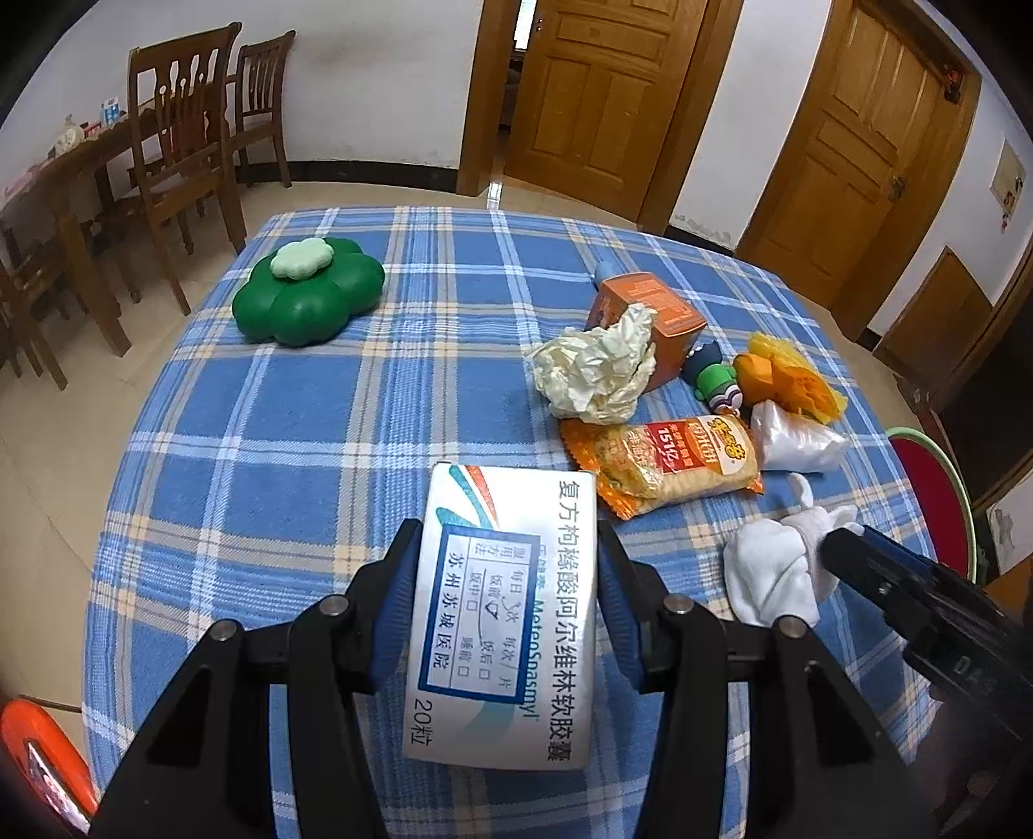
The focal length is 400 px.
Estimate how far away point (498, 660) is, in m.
0.088
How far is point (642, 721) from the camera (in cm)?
11.4
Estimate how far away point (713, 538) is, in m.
0.166
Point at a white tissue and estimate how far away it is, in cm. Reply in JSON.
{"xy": [593, 374], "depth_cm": 14.5}
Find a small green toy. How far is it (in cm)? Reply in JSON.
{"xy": [306, 290], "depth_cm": 18.8}
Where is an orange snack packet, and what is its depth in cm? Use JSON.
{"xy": [647, 467], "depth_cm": 16.1}
